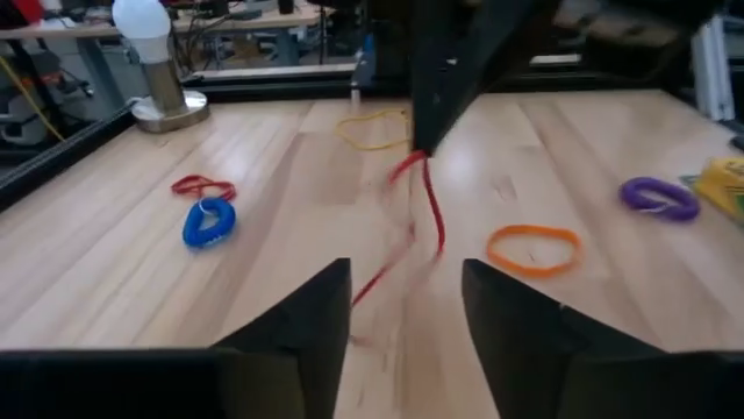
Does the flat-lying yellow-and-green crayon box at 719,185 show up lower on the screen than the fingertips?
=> No
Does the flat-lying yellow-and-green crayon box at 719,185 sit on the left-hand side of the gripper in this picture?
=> No
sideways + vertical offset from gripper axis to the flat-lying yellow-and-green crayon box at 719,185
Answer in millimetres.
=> 256 to the right, 23 down
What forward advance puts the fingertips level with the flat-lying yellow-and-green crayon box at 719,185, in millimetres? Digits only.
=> 183
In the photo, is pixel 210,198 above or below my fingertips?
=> Above
